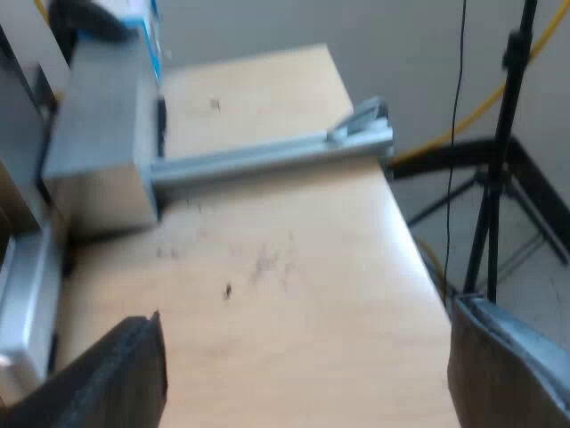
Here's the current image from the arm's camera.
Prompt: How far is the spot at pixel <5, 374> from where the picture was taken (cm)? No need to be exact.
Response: 36 cm

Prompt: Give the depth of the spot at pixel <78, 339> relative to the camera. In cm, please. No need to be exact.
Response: 43 cm

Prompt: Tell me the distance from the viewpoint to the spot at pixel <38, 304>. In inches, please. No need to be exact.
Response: 16 in

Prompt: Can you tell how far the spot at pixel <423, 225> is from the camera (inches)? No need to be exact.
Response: 61 in

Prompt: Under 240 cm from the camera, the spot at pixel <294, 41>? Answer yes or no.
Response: yes

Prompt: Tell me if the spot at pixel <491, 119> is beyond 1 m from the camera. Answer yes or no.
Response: yes

